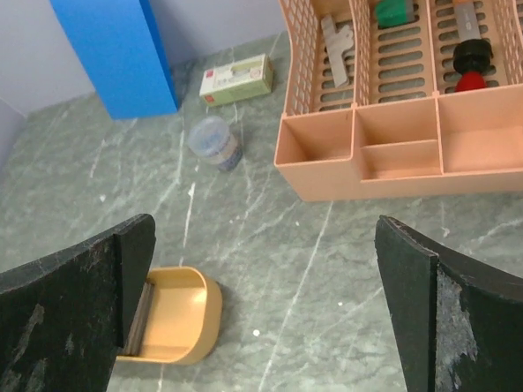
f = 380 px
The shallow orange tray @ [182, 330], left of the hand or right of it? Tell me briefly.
Horizontally, the shallow orange tray @ [182, 330] is offset from the gripper to the left.
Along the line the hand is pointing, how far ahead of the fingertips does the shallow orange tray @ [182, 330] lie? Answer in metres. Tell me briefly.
The gripper's remaining advance to be level with the shallow orange tray @ [182, 330] is 0.070 m.
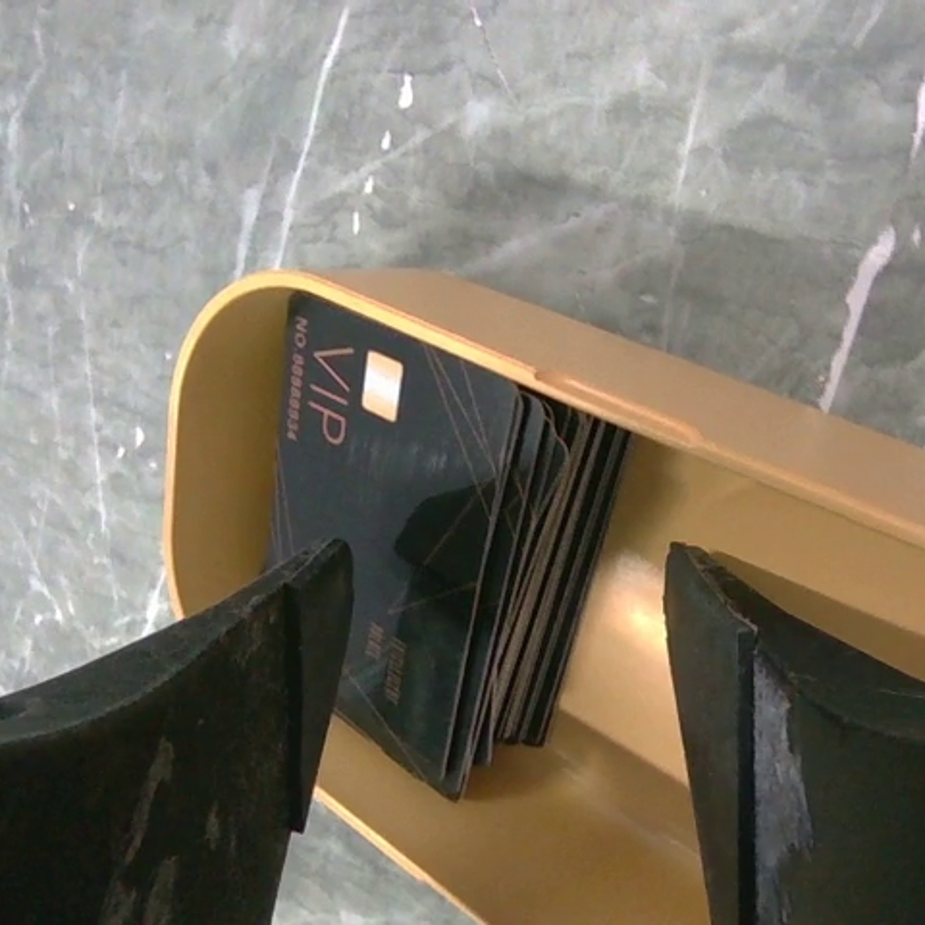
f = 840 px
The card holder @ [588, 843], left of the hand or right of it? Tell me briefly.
Horizontally, the card holder @ [588, 843] is offset from the gripper to the right.
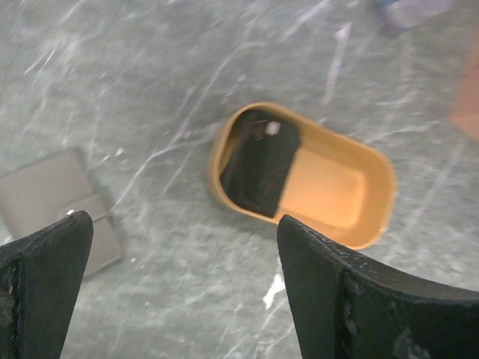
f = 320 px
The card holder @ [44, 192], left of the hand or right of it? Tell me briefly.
Horizontally, the card holder @ [44, 192] is offset from the gripper to the left.
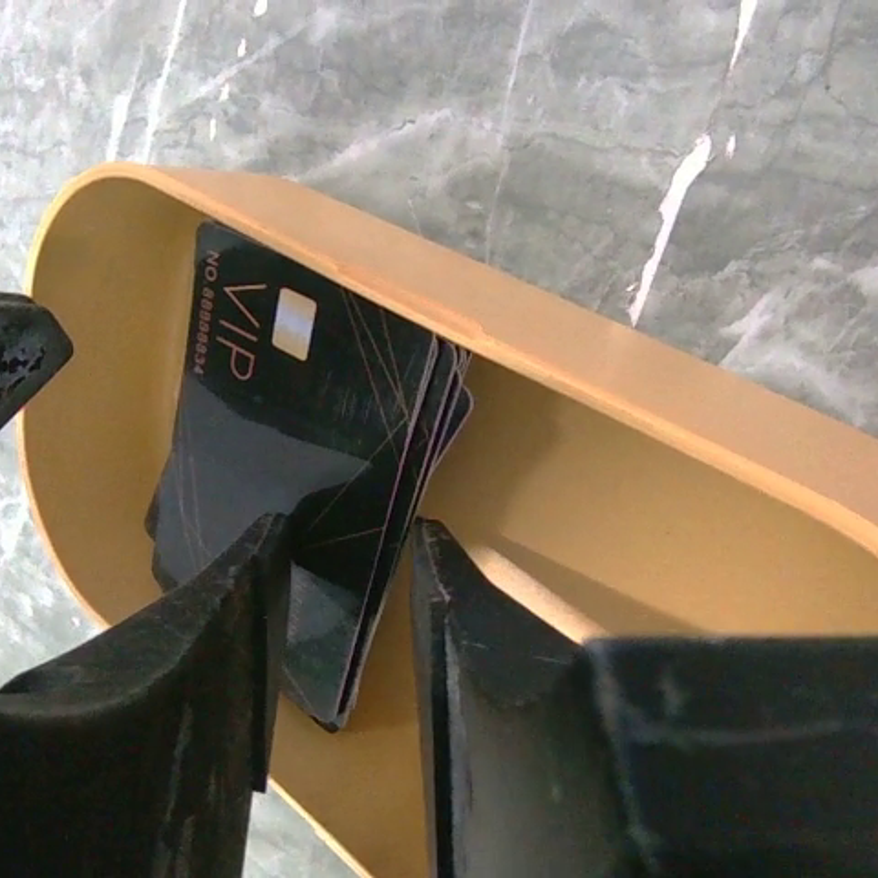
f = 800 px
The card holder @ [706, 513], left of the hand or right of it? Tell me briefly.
Horizontally, the card holder @ [706, 513] is offset from the gripper to the right.
